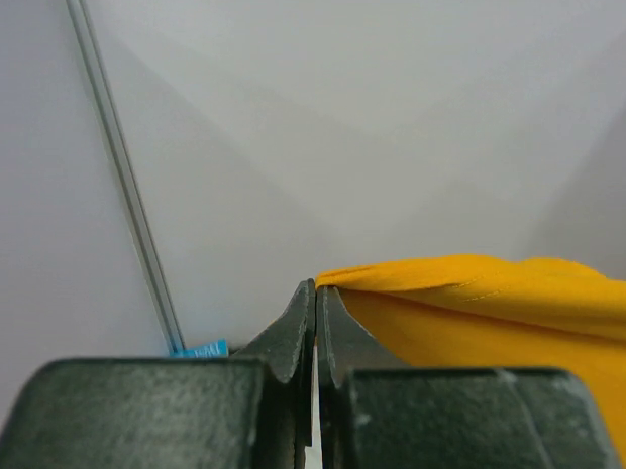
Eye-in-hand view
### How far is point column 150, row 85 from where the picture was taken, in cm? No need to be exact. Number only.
71

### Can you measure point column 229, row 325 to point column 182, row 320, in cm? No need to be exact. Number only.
10

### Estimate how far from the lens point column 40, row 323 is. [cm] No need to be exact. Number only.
47

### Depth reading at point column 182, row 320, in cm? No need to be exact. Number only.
88

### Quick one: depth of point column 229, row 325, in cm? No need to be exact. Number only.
90

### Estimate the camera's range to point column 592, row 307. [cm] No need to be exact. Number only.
13

